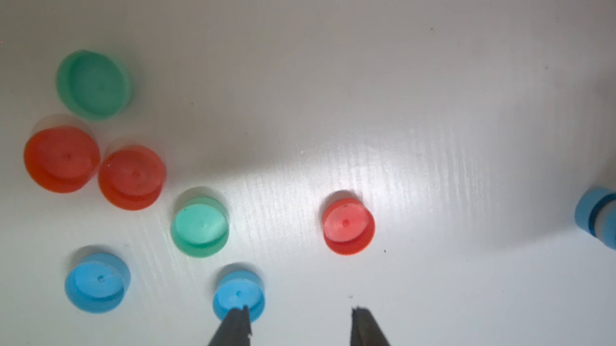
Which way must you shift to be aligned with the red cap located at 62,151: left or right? left
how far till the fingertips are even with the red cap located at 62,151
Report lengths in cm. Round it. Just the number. 6
